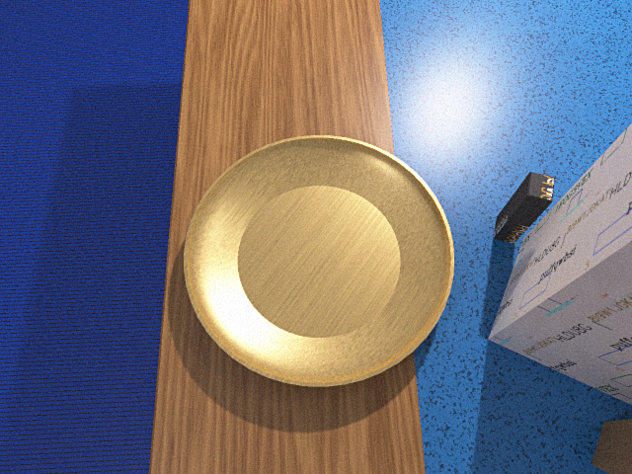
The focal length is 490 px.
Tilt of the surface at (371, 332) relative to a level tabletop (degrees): 21
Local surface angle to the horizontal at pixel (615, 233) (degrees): 90
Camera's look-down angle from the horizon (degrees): 66
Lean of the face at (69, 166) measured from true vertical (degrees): 90
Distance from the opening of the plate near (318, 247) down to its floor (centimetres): 2
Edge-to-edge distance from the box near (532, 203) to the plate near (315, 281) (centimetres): 4
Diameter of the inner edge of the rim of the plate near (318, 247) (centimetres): 17
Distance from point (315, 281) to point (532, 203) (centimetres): 15
